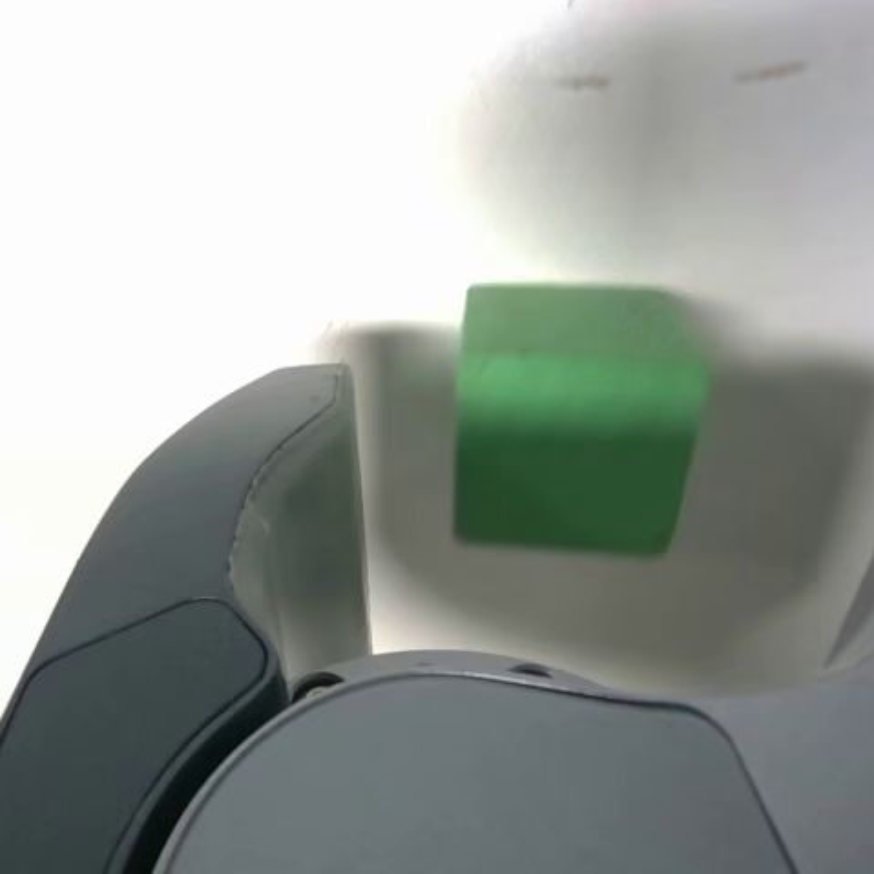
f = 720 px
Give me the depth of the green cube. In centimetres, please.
11.7 centimetres
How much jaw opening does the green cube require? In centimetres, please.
3.9 centimetres
